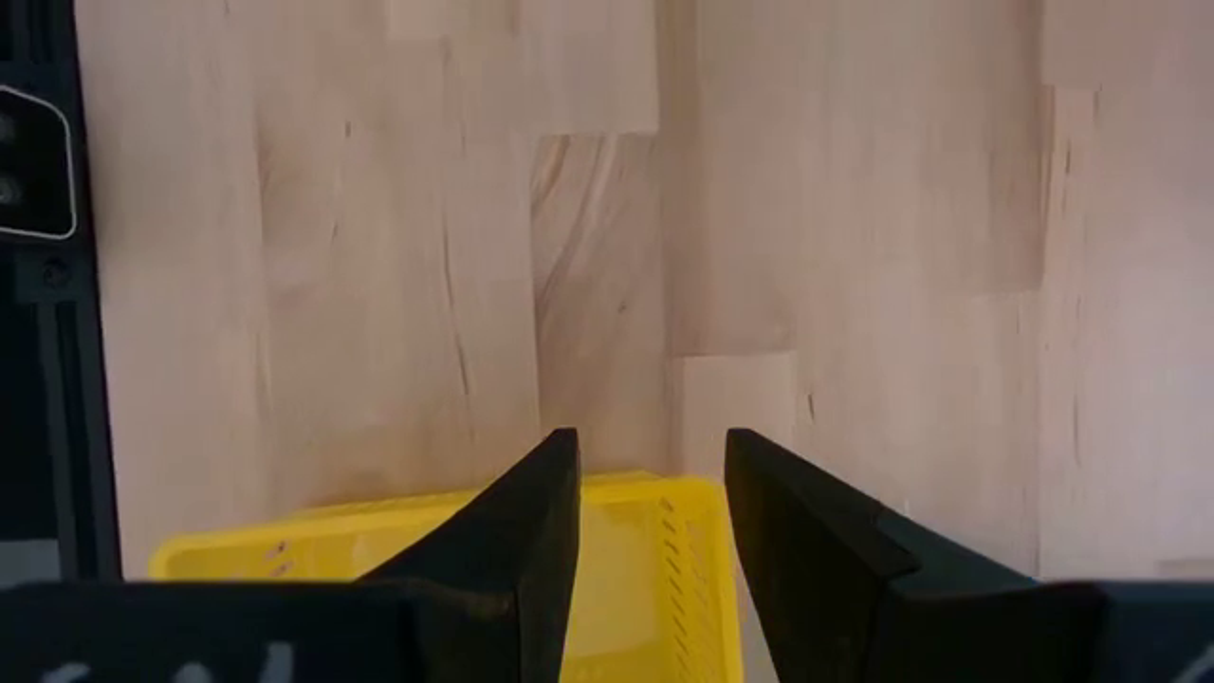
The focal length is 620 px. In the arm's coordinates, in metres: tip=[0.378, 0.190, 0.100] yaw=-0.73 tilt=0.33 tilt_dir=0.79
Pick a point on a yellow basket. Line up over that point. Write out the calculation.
Yellow basket: at (655, 598)
Spot straight below the gripper: (627, 390)
Error right in the picture ≈ 0.010 m
Error up in the picture ≈ -0.074 m
Picture right, in the arm's axes = (cos(yaw), sin(yaw)) = (cos(-0.73), sin(-0.73)) = (0.745, -0.667)
Picture up, in the arm's axes = (-sin(yaw), cos(yaw)) = (0.667, 0.745)
Move = error right × picture right + error up × picture up = 0.010 × (0.745, -0.667) + (-0.074) × (0.667, 0.745) = (-0.042, -0.062) m
New position = tip + move = (0.378, 0.190) + (-0.042, -0.062) = (0.336, 0.128) m
Distance to move = √((-0.042)² + (-0.062)²) = 0.075 m
Already lined up (within 0.02 m)? 0.075 ≥ 0.02, so no
